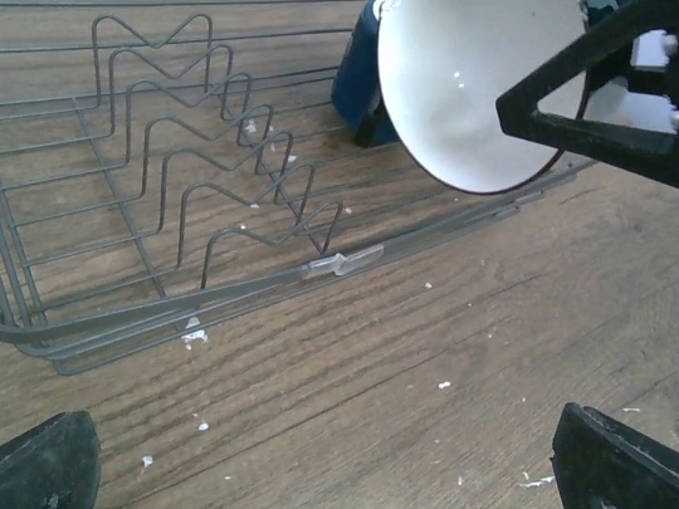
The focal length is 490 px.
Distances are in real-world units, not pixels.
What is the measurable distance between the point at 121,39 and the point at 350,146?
0.223m

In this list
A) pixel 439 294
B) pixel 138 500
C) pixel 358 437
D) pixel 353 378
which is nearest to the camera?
pixel 138 500

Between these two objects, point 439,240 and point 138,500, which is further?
point 439,240

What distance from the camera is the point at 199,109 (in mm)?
408

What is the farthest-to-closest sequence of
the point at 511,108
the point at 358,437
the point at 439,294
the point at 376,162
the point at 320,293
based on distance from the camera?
the point at 376,162, the point at 439,294, the point at 320,293, the point at 358,437, the point at 511,108

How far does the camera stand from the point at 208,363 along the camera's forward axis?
290 millimetres

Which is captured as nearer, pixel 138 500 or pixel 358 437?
pixel 138 500

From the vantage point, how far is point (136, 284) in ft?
0.993

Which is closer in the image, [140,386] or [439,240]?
[140,386]

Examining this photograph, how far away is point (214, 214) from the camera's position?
0.353 meters

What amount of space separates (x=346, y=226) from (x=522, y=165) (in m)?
0.188

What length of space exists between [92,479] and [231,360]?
0.679 ft

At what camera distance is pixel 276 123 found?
1.405 ft

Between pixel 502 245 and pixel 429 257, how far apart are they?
7.8 centimetres

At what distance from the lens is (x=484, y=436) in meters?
0.320

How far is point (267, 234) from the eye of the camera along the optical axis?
0.358 m

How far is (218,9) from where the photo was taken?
1.641 ft

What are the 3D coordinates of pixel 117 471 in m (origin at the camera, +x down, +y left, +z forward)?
(0.110, 0.113, 0.243)

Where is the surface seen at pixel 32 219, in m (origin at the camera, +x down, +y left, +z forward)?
(-0.022, 0.196, 0.305)

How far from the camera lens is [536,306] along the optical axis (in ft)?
1.318

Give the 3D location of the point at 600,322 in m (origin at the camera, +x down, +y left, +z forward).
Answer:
(0.057, -0.217, 0.413)

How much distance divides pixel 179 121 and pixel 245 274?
0.485ft

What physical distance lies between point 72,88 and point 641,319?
51.0 cm
